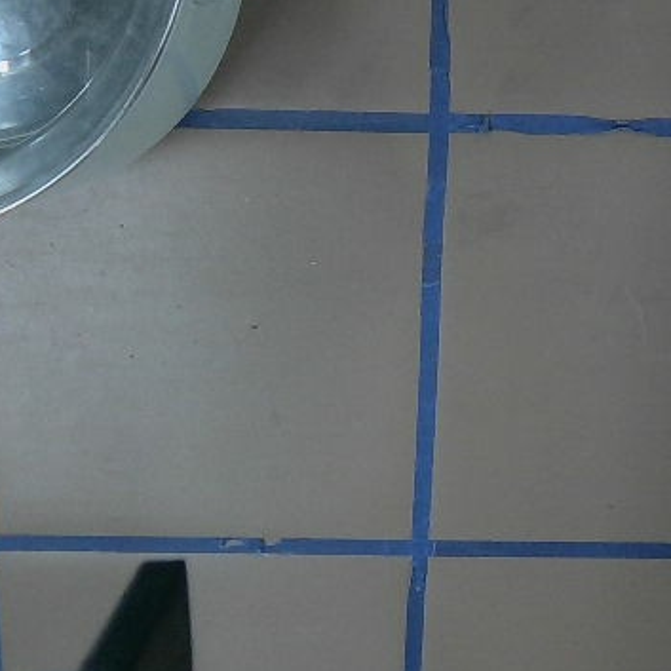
the pot located at (185, 63) left/right from fingers (m)	left: 0.091
fingers-to-pot located at (185, 63) vertical offset, tool frame (m)	up: 0.116
estimated depth of the pot located at (185, 63) (m)	0.342
